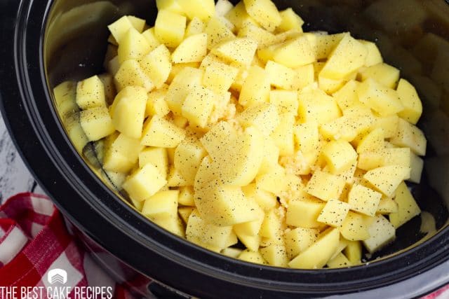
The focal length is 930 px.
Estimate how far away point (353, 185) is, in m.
0.584
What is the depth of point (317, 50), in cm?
64.3
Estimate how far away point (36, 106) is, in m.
0.507
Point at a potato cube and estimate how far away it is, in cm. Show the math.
Position in the image: (224, 204)
Endpoints: (195, 195), (257, 215)
Apparent size = √((257 − 195)² + (215 − 195)²) = 65 px
Actual size ≈ 3.8 cm
Depth = focal length × actual size ÷ apparent size = 930 × 3.8 ÷ 65 = 54.4 cm
